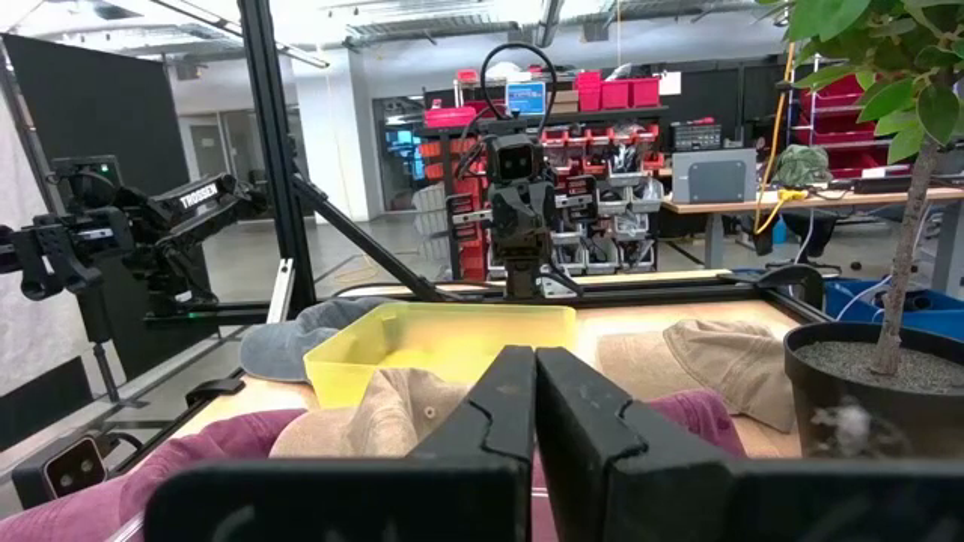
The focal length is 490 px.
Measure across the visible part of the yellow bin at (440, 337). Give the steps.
Actual size ≈ 30.1 cm
Edge pixels: (307, 366), (575, 316)
Size in pixels = √((575 - 307)² + (366 - 316)²) = 273 px
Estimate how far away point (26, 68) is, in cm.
197.4
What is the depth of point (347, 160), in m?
5.292
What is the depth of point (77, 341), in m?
2.259
